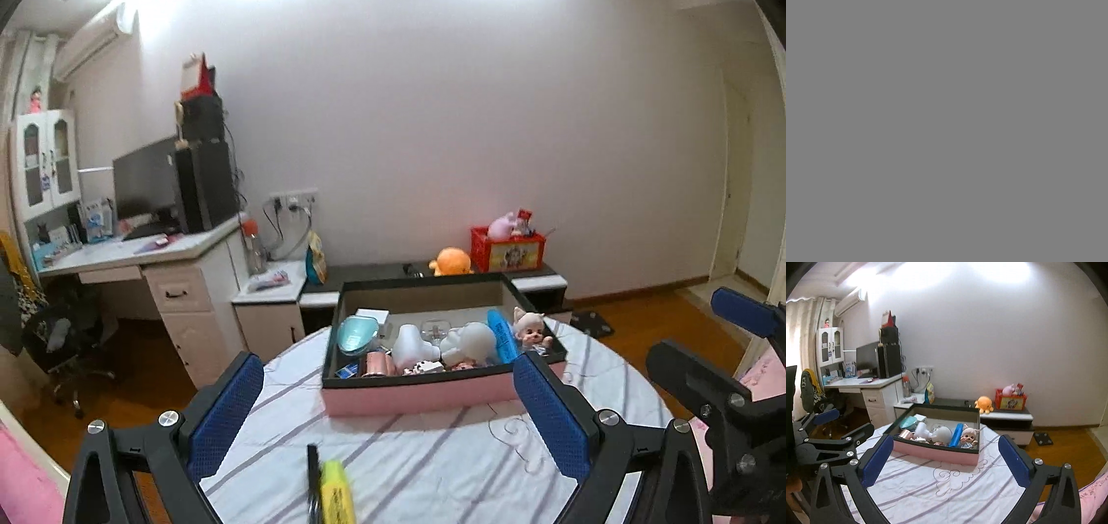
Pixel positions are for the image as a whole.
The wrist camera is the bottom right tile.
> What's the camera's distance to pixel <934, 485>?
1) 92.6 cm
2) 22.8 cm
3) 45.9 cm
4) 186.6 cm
2)
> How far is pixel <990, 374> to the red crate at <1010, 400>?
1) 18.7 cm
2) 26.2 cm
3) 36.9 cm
3)
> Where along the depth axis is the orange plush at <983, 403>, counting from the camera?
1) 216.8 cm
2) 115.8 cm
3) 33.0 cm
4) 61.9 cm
2)
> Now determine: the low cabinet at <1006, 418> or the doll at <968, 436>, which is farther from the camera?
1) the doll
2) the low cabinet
2)
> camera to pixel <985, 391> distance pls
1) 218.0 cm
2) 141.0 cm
2)
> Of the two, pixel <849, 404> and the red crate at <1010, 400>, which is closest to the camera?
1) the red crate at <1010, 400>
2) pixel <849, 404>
1)
